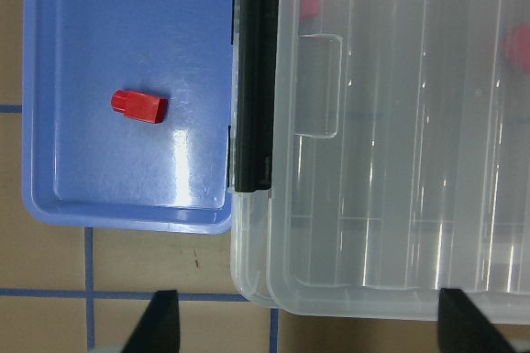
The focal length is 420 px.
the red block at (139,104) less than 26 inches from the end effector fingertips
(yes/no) Yes.
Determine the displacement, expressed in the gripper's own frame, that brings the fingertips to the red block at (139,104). 6.8 inches left / 2.5 inches up / 13.5 inches forward.
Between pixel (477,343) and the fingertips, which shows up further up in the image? The fingertips.
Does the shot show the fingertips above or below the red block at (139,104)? Below.
